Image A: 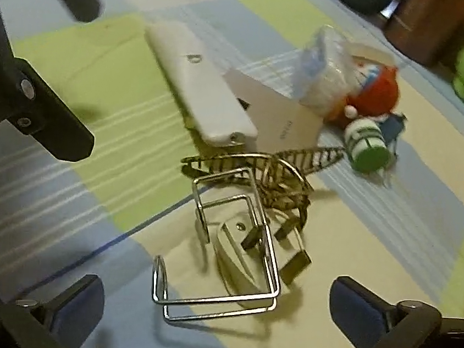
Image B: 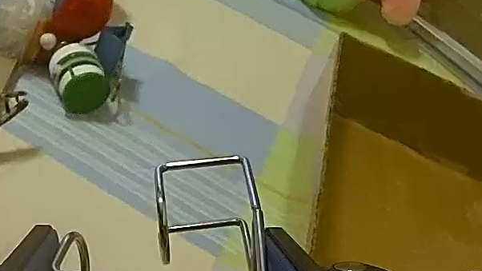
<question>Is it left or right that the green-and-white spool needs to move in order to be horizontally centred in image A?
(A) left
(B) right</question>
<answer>A</answer>
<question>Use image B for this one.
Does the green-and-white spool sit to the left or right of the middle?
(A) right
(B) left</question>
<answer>B</answer>
